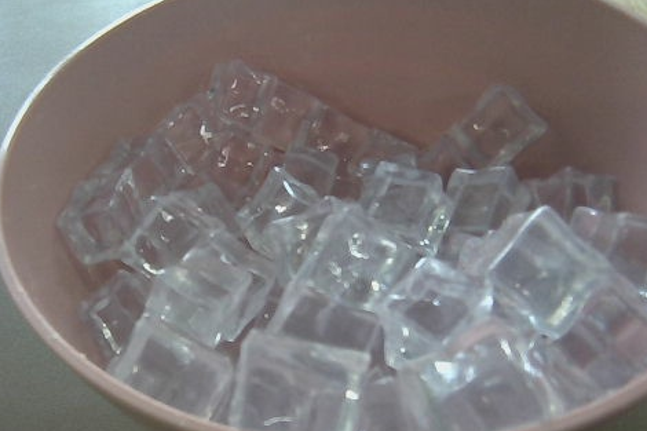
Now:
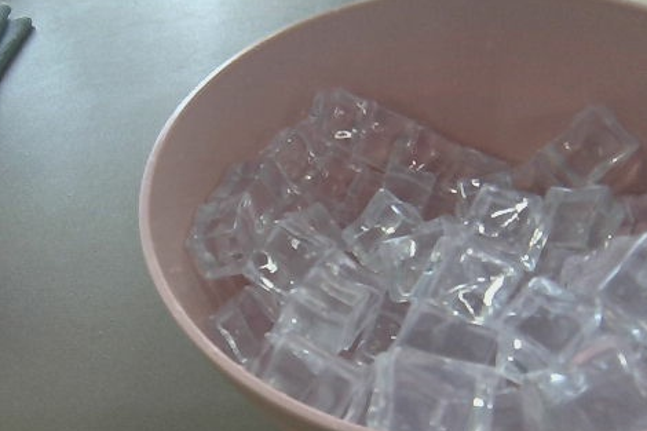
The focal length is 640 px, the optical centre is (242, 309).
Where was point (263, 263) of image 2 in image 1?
[143, 246]
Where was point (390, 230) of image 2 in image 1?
[280, 210]
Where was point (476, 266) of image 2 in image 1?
[366, 247]
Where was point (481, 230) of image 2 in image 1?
[378, 212]
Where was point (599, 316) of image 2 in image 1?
[490, 299]
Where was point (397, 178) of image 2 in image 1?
[298, 159]
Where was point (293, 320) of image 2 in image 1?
[167, 307]
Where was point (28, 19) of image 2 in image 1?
out of view
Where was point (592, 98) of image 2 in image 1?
[501, 77]
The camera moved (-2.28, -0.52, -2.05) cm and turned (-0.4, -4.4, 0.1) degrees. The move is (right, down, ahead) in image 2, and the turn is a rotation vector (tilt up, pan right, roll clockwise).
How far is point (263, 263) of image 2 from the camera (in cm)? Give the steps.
Match in image 1: (143, 246)
Lens distortion: small
Corrected for the turn = (143, 246) rotated by (0.4, 4.4, -0.1) degrees = (193, 242)
Parallax in x = 193 - 263 = -70 px
Pixels from centre = 193 - 242 = -49 px
Depth = (focal length * move right - pixels from centre * move ahead) / parallax = (640 * (-2.28) - (-49) * (-2.05)) / (-70) = (-1459.2 - 100.45) / (-70) = -1559.65 / (-70) = 22.3 cm
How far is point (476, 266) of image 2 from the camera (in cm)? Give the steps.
Match in image 1: (366, 247)
Lens distortion: small
Corrected for the turn = (366, 247) rotated by (0.4, 4.4, -0.1) degrees = (418, 241)
Parallax in x = 418 - 476 = -58 px
Pixels from centre = 418 - 242 = 176 px
Depth = (focal length * move right - pixels from centre * move ahead) / parallax = (640 * (-2.28) - 176 * (-2.05)) / (-58) = (-1459.2 - (-360.8)) / (-58) = -1098.4 / (-58) = 18.9 cm
